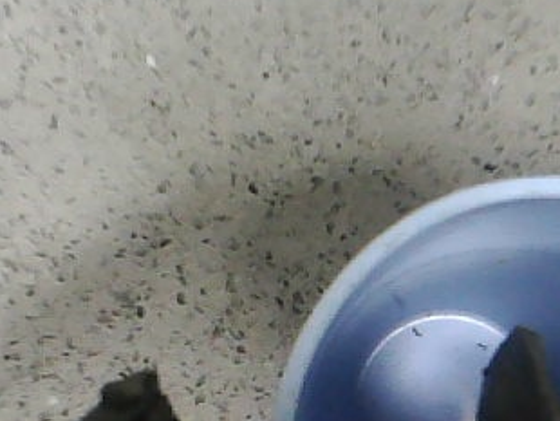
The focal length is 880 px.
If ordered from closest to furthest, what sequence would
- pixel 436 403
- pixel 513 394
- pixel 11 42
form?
pixel 513 394
pixel 436 403
pixel 11 42

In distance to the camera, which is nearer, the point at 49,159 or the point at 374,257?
the point at 374,257

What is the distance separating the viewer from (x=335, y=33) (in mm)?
234

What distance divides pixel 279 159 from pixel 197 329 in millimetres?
48

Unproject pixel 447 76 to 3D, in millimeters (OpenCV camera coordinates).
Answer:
(44, -35, 230)

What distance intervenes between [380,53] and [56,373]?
0.116m

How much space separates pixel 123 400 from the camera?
107 mm

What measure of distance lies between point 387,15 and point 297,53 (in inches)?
1.02

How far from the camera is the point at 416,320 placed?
0.707 feet

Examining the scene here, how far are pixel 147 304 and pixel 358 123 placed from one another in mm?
71

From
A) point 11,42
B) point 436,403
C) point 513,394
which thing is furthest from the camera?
point 11,42

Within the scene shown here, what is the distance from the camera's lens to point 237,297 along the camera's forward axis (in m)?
0.224

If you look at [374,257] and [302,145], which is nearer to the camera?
[374,257]

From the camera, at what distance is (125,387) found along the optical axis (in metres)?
0.110

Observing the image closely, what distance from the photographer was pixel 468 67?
230mm

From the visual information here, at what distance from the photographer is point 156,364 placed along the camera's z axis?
0.223 metres

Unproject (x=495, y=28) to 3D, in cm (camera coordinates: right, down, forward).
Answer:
(5.7, -4.8, 23.1)

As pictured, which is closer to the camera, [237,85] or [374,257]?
[374,257]

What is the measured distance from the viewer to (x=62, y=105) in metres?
0.234

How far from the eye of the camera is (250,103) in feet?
0.761

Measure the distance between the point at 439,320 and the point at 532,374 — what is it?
107 millimetres

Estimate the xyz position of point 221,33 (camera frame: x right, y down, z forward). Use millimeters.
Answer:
(-15, -46, 235)

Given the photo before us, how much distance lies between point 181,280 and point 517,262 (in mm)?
95
